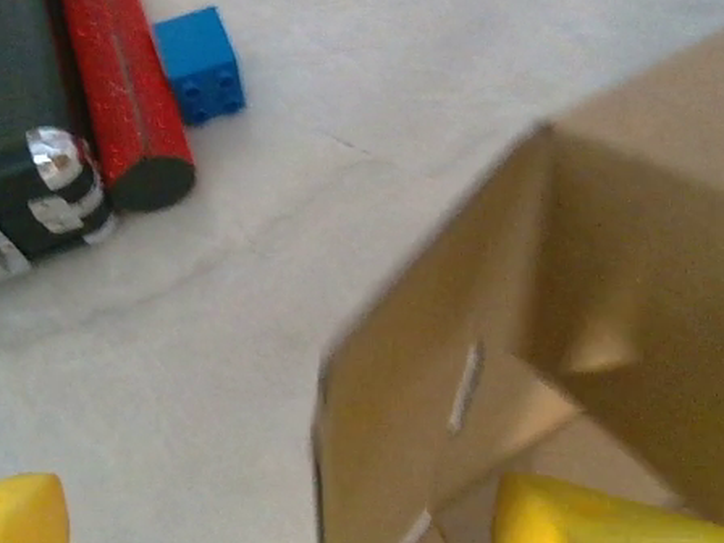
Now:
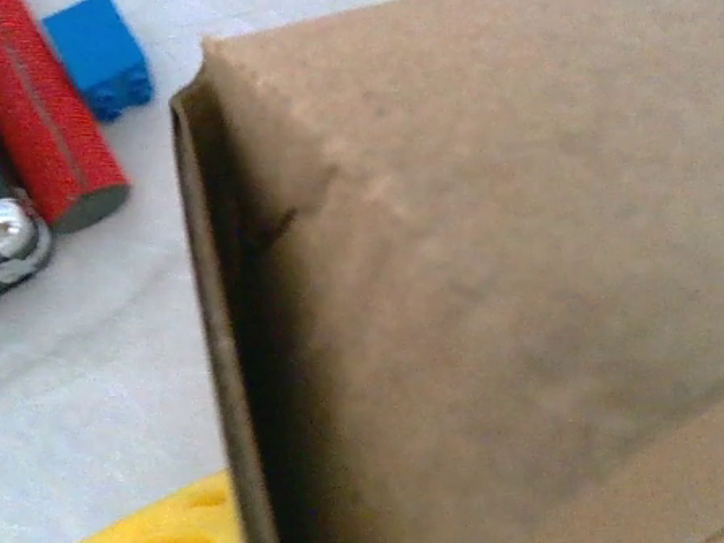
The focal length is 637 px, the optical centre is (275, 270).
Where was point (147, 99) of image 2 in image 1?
[236, 107]
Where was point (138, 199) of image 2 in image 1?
[205, 193]
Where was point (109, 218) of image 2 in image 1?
[172, 208]
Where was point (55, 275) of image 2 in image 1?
[107, 251]
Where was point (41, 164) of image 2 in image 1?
[114, 128]
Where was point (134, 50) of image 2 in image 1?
[229, 54]
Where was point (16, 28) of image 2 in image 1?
[128, 24]
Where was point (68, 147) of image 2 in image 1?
[142, 118]
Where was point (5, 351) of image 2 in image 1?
[40, 313]
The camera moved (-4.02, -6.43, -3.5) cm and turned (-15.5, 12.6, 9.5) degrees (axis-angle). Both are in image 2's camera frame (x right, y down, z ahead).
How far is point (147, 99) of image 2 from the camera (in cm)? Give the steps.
In image 1: (236, 107)
Lens distortion: small
With the camera's turn undone = (236, 107) rotated by (15.5, -12.6, -9.5) degrees = (30, -85)
Parallax in y = -85 - 99 = -184 px
Pixels from centre = -85 - 270 = -355 px
Depth = (focal length * move down - pixels from centre * move ahead) / parallax = (637 * (-6.43) - (-355) * (-3.5)) / (-184) = (-4095.91 - 1242.5) / (-184) = -5338.41 / (-184) = 29.0 cm
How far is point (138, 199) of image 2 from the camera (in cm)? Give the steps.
In image 1: (205, 193)
Lens distortion: small
With the camera's turn undone = (205, 193) rotated by (15.5, -12.6, -9.5) degrees = (17, 25)
Parallax in y = 25 - 199 = -174 px
Pixels from centre = 25 - 270 = -245 px
Depth = (focal length * move down - pixels from centre * move ahead) / parallax = (637 * (-6.43) - (-245) * (-3.5)) / (-174) = (-4095.91 - 857.5) / (-174) = -4953.41 / (-174) = 28.5 cm
